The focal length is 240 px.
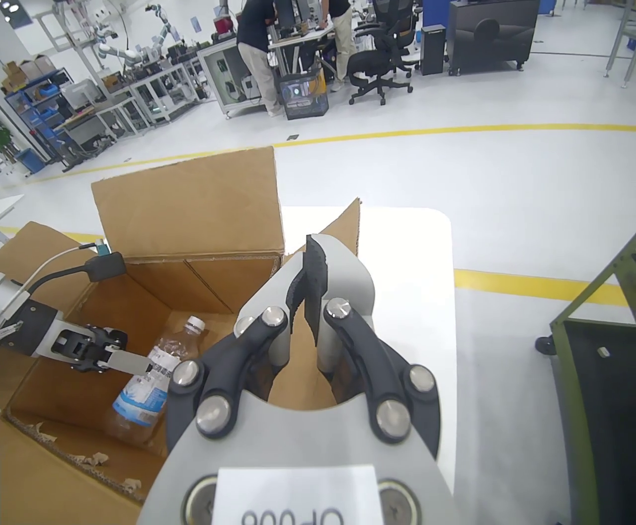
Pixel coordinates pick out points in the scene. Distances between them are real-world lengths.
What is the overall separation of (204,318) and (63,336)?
0.701ft

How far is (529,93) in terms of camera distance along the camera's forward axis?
6.585 ft

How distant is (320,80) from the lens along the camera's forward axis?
2.529 m

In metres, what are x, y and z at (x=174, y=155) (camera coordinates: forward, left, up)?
(3.019, 1.723, 1.299)

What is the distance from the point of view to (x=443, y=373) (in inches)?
11.73

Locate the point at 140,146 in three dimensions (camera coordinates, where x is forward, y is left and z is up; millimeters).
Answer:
(3689, 2676, 1744)

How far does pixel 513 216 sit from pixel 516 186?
28.2 cm

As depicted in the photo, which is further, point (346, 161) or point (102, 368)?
point (346, 161)

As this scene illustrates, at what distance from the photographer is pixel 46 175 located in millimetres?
4097

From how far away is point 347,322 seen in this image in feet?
0.255

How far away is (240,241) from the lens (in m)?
0.293

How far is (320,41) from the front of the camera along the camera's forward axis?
2.647m

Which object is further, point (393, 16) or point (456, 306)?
point (393, 16)

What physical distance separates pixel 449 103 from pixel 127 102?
4.841m

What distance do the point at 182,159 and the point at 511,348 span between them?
3.389m

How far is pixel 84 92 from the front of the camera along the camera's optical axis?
3.732 meters

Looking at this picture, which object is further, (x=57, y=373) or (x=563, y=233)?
(x=563, y=233)

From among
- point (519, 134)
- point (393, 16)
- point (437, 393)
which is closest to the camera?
point (437, 393)

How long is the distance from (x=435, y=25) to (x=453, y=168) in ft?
8.258

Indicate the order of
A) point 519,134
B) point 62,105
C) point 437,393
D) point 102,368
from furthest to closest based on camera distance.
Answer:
point 62,105 → point 519,134 → point 102,368 → point 437,393

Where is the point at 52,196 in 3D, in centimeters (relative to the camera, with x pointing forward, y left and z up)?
(324.4, 371.6, 88.0)

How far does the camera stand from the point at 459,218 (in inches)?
49.75

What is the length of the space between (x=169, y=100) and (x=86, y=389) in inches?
211.78
